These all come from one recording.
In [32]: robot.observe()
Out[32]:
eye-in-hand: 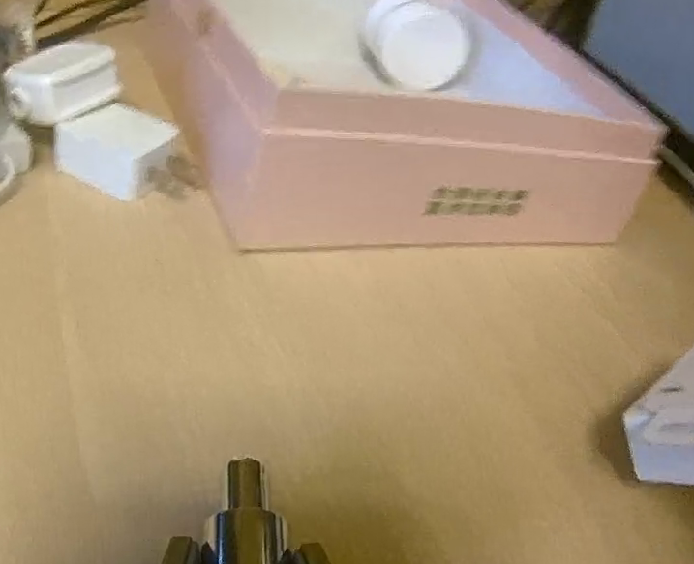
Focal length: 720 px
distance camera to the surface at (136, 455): 19.3 cm
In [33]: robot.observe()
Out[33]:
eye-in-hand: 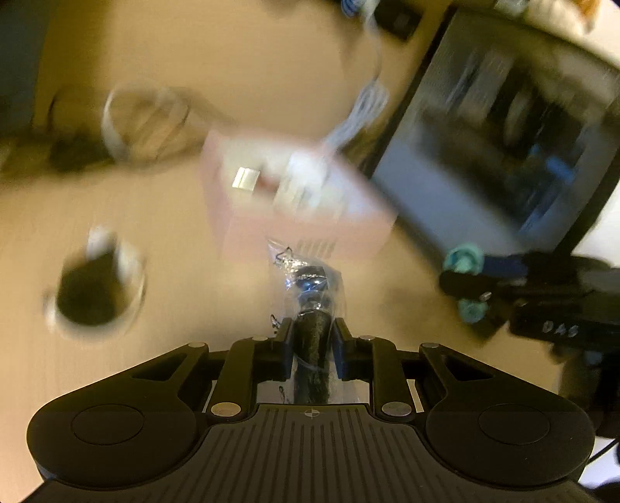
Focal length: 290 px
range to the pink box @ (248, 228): 25.2 cm
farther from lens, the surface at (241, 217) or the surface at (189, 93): the surface at (189, 93)
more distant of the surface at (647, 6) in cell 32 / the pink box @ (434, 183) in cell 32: the surface at (647, 6) in cell 32
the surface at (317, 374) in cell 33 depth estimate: 12.6 cm
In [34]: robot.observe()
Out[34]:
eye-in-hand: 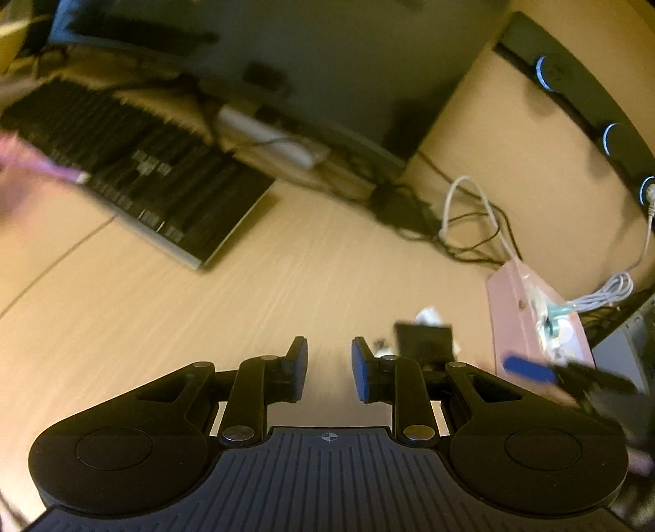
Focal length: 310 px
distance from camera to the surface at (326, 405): 21.7 cm
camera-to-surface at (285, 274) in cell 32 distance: 26.8 cm
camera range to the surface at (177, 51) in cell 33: 29.7 cm
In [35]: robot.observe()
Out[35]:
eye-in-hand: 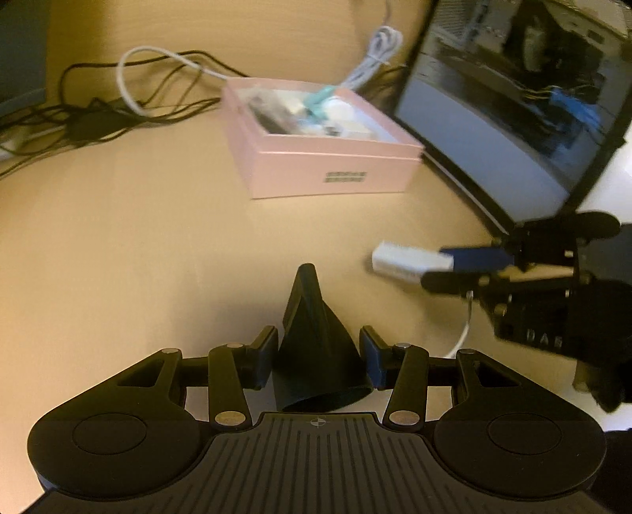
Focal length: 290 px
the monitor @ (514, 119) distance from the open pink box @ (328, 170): 27.5 cm
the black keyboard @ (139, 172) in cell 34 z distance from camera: 23.7 cm
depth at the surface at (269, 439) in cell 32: 20.9 cm
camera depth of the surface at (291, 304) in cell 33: 14.9 cm
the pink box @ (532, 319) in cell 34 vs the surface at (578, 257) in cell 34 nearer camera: the pink box @ (532, 319) in cell 34
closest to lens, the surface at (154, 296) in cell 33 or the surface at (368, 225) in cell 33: the surface at (154, 296) in cell 33
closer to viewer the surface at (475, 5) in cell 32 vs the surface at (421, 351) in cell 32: the surface at (421, 351) in cell 32
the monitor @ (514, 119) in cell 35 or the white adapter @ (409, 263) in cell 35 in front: the white adapter
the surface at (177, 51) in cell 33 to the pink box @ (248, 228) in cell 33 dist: 29.9 cm
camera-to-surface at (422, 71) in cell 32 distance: 42.0 cm
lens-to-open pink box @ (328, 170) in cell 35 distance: 28.2 cm
